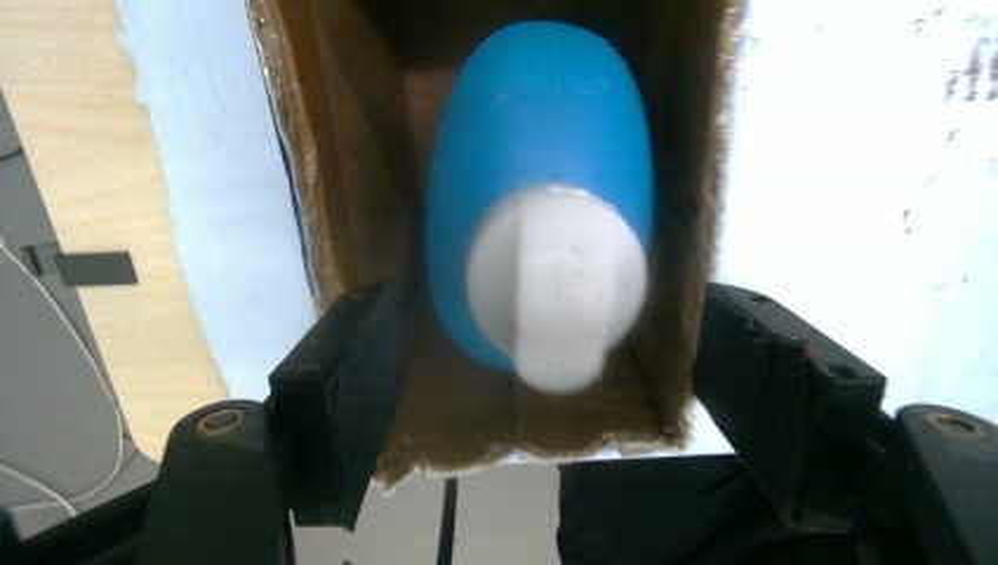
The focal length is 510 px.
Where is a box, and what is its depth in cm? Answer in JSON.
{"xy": [361, 57], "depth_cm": 17.4}
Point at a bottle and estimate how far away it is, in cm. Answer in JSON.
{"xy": [521, 311], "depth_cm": 9.0}
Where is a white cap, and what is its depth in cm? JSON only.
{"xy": [556, 262], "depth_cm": 8.7}
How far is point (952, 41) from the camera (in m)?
0.257
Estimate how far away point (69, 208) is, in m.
0.298
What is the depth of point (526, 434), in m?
0.146
